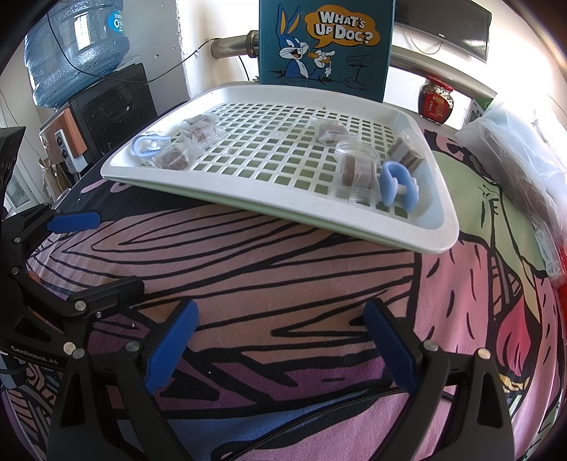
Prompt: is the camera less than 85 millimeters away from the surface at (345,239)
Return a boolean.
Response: false

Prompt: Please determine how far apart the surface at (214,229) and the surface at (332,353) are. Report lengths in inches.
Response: It's about 4.4 inches.

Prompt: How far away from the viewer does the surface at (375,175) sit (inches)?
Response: Somewhere near 5.8 inches.

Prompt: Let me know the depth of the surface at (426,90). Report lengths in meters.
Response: Depth: 0.297 meters.

